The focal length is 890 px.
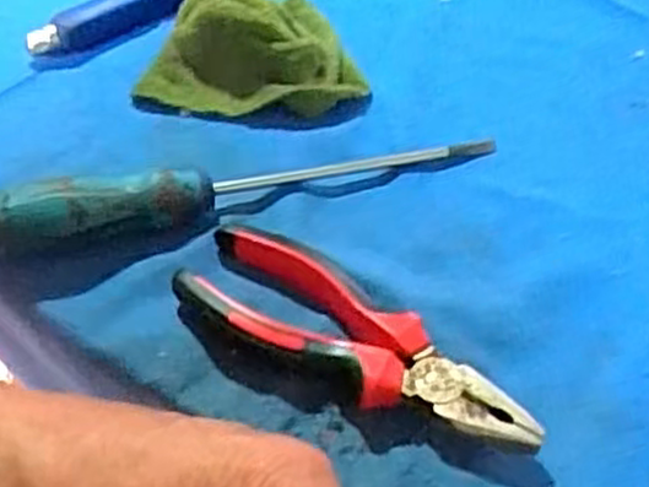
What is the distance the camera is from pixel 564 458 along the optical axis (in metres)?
0.349

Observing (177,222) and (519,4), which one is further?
(519,4)

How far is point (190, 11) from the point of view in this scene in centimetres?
46.4

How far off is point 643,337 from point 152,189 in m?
0.225

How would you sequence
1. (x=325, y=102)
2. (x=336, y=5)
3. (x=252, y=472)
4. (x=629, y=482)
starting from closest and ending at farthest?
1. (x=252, y=472)
2. (x=629, y=482)
3. (x=325, y=102)
4. (x=336, y=5)

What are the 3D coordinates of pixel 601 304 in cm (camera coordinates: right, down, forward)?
(12.5, 2.8, 39.5)

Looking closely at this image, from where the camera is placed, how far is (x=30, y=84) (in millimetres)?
471

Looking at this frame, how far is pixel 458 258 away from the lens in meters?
0.409

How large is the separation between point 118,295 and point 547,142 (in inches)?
9.02

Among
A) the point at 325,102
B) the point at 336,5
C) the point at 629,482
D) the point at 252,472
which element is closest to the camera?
the point at 252,472

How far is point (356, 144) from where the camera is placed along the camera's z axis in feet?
1.473

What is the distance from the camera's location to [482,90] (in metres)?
0.481

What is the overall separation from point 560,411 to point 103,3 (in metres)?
0.322

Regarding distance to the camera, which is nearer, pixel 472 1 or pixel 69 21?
pixel 69 21

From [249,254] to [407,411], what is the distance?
9.8cm

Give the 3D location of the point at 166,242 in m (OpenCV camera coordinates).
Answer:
(-0.071, -0.001, 0.405)

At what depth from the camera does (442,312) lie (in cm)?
38.7

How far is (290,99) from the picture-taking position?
0.452m

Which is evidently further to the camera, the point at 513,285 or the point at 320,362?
the point at 513,285

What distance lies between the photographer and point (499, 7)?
1.725 feet

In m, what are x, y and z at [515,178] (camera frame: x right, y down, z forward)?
(0.096, -0.033, 0.442)

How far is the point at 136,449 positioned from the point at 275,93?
0.266 metres

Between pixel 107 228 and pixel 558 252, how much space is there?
0.207 m
